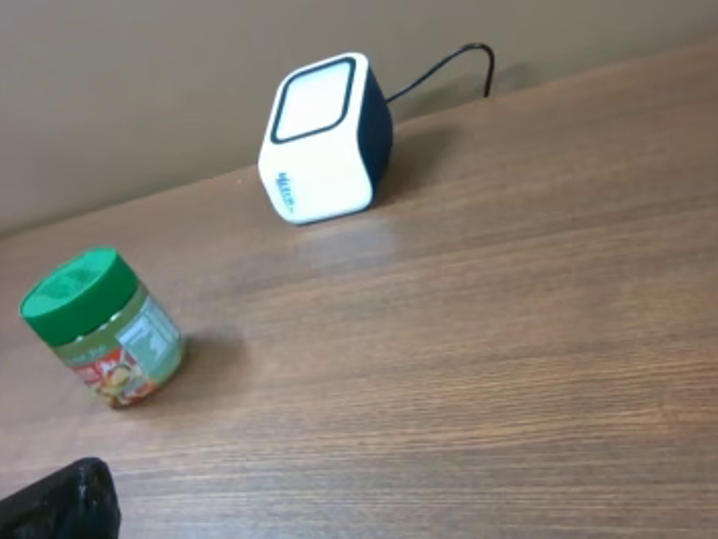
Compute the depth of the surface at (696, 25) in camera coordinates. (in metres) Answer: About 0.515 m.
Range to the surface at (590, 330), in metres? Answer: Roughly 0.313 m.
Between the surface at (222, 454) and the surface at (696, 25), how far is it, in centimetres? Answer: Somewhere around 48.8 cm.
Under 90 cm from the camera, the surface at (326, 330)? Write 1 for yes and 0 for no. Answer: 1
